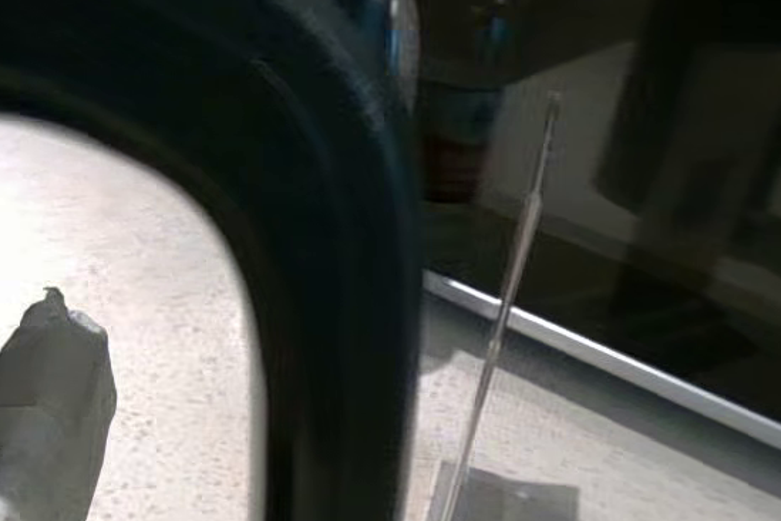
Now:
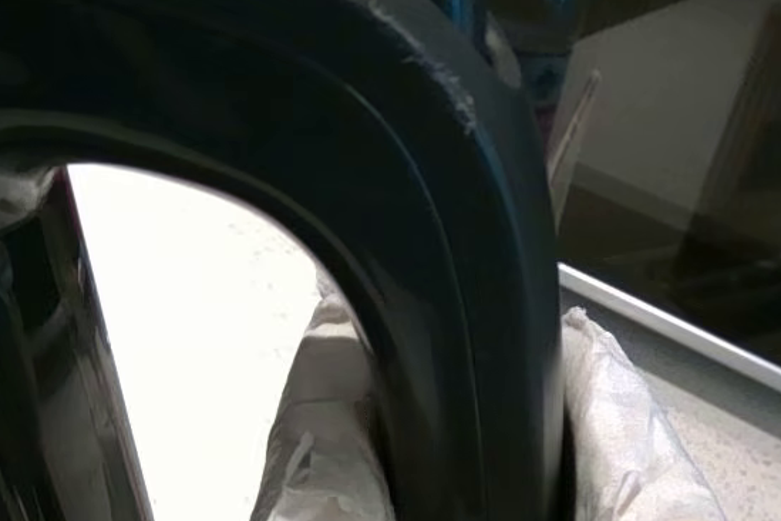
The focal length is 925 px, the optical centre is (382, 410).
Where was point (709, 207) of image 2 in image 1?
[642, 238]
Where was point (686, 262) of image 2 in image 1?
[621, 302]
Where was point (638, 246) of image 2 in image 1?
[574, 285]
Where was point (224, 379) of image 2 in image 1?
[139, 437]
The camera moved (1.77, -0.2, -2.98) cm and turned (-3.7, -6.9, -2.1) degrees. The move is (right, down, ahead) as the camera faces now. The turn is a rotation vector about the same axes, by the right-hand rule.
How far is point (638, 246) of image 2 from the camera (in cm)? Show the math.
In image 1: (574, 285)
Lens distortion: small
With the camera's turn undone = (574, 285) rotated by (3.7, 6.9, 2.1) degrees = (702, 228)
Disparity in x = 702 - 638 = 64 px
Pixels from centre = 702 - 382 = 320 px
Depth = (focal length · move right - pixels from centre · move ahead) / disparity = (925 · 1.77 - 320 · (-2.98)) / 64 = (1637.25 - (-953.6)) / 64 = 2590.85 / 64 = 40.5 cm
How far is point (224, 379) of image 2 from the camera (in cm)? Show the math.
In image 1: (139, 437)
Lens distortion: small
With the camera's turn undone = (139, 437) rotated by (3.7, 6.9, 2.1) degrees = (255, 371)
Disparity in x = 255 - 224 = 31 px
Pixels from centre = 255 - 382 = -127 px
Depth = (focal length · move right - pixels from centre · move ahead) / disparity = (925 · 1.77 - (-127) · (-2.98)) / 31 = (1637.25 - 378.46) / 31 = 1258.79 / 31 = 40.6 cm
